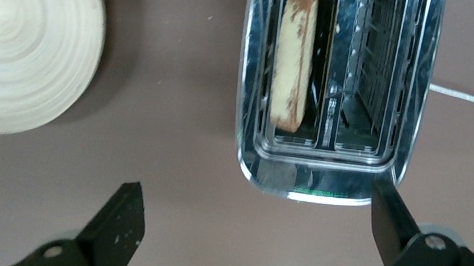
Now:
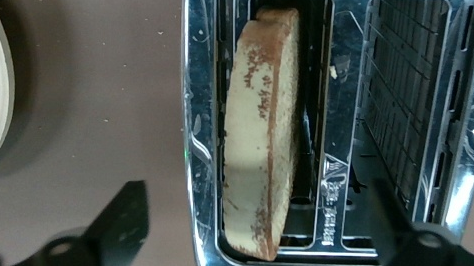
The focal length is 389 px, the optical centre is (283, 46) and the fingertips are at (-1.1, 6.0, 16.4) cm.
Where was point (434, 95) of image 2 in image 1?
[397, 48]
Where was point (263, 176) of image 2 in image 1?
[296, 69]
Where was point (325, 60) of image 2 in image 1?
[332, 25]
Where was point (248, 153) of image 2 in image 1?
[289, 55]
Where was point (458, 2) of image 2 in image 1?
out of view
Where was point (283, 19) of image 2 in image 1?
out of view
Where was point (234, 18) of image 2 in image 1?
out of view
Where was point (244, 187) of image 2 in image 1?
[286, 74]
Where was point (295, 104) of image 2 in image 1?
[314, 42]
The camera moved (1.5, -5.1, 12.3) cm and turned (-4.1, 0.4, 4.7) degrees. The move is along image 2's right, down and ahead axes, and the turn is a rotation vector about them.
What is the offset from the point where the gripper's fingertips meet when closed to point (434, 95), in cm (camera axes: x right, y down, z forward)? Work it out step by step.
Match in image 1: (397, 48)
Lens distortion: small
Corrected for the turn = (397, 48) rotated by (4.1, -0.4, -4.7) degrees = (393, 11)
Parallax in y = 11 - 95 = -84 px
Pixels from centre = 11 - 46 = -35 px
Depth = (focal length × move down - pixels from centre × move ahead) / parallax = (389 × (-5.1) - (-35) × 12.3) / (-84) = (-1983.9 - (-430.5)) / (-84) = -1553.4 / (-84) = 18.5 cm
Right of the camera = (x - centre x) × depth / focal length = (434 - 283) × 18.5 / 389 = 7.2 cm
Down from the camera = (y - centre y) × depth / focal length = (95 - 46) × 18.5 / 389 = 2.3 cm
From the fingertips = (right, down, depth) - fingertips = (7.2, 2.3, 18.5) - (-1.1, 6.0, 16.4) = (8.3, -3.7, 2.1) cm
Is that point where the fingertips would close? no
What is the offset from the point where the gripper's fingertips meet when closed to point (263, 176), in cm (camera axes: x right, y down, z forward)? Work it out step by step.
Match in image 1: (296, 69)
Lens distortion: small
Corrected for the turn = (296, 69) rotated by (4.1, -0.4, -4.7) degrees = (294, 40)
Parallax in y = 40 - 176 = -136 px
Pixels from centre = 40 - 46 = -6 px
Depth = (focal length × move down - pixels from centre × move ahead) / parallax = (389 × (-5.1) - (-6) × 12.3) / (-136) = (-1983.9 - (-73.8)) / (-136) = -1910.1 / (-136) = 14.0 cm
Right of the camera = (x - centre x) × depth / focal length = (263 - 283) × 14.0 / 389 = -0.7 cm
Down from the camera = (y - centre y) × depth / focal length = (176 - 46) × 14.0 / 389 = 4.7 cm
From the fingertips = (right, down, depth) - fingertips = (-0.7, 4.7, 14.0) - (-1.1, 6.0, 16.4) = (0.4, -1.3, -2.4) cm
Is that point where the fingertips would close? maybe
